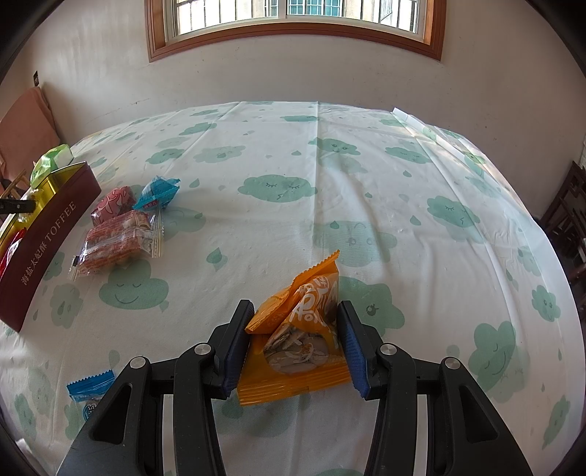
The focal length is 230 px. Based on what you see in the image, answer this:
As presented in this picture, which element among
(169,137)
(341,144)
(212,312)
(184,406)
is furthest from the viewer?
(169,137)

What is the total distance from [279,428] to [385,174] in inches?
10.01

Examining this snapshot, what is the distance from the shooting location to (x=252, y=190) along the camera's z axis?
0.207m

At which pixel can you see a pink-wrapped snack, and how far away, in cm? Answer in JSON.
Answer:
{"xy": [111, 204], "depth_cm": 16.6}

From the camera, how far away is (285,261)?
0.508 feet

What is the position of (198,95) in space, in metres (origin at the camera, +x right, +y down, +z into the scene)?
(-0.528, -0.844, 0.958)

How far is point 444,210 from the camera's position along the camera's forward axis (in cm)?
19.6

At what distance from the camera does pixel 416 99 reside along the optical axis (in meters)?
0.825

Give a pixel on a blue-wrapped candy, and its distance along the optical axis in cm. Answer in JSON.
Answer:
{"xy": [158, 193], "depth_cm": 16.7}

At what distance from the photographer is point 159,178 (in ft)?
0.577

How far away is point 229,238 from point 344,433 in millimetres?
152

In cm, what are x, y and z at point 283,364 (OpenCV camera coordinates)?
(-0.5, 5.2, 9.3)

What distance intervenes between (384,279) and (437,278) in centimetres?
4.6

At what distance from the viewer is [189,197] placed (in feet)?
0.664

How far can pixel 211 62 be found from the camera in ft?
2.664

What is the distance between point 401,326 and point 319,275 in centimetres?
6.4

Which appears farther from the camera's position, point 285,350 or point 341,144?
point 341,144

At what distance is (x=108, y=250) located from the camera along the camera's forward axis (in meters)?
0.136

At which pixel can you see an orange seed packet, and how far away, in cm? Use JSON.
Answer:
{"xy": [303, 329], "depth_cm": 9.5}

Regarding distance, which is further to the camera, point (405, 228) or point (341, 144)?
point (341, 144)
